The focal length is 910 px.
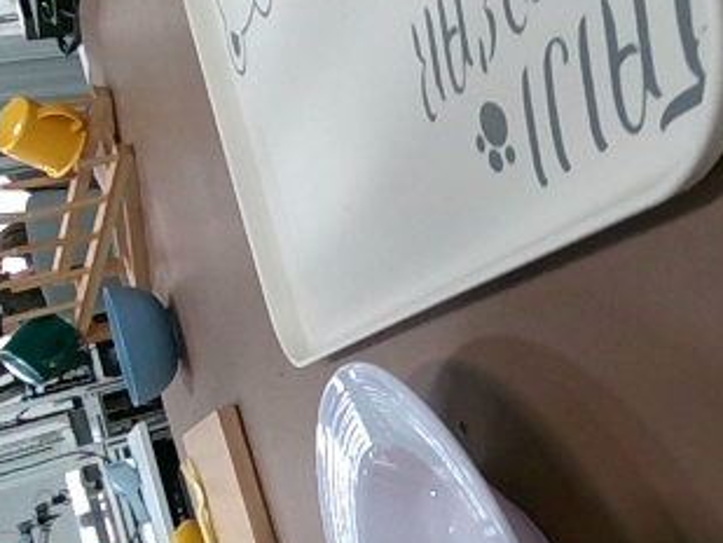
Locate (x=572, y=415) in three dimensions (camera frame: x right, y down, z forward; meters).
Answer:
(0.058, 0.040, 0.245)

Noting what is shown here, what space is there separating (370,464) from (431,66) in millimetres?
149

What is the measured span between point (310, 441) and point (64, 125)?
0.642 metres

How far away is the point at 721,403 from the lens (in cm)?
18.2

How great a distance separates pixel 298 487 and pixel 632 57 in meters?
0.481

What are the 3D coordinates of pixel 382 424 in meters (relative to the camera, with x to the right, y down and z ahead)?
(0.008, 0.051, 0.305)

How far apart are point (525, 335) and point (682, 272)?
0.079 meters

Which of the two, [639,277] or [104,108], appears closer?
[639,277]

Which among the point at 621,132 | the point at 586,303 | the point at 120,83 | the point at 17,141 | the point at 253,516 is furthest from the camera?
the point at 17,141

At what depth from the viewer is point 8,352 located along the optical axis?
1142 millimetres

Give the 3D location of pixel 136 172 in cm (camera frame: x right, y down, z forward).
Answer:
(-23.5, -10.6, 102.0)

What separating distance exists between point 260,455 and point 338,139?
40.9 cm

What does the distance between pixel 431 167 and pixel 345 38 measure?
2.90 inches

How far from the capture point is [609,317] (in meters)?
0.217

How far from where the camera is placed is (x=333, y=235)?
40.1 centimetres

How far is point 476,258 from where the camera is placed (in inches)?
10.74

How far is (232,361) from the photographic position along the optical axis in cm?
73.2

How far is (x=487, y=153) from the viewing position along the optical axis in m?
0.251

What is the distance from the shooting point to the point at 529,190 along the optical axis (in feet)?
0.770

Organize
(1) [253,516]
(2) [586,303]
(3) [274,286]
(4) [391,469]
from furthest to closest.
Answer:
1. (1) [253,516]
2. (3) [274,286]
3. (4) [391,469]
4. (2) [586,303]

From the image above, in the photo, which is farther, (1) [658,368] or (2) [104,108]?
(2) [104,108]

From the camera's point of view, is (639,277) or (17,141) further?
(17,141)

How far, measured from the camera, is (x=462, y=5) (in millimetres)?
246
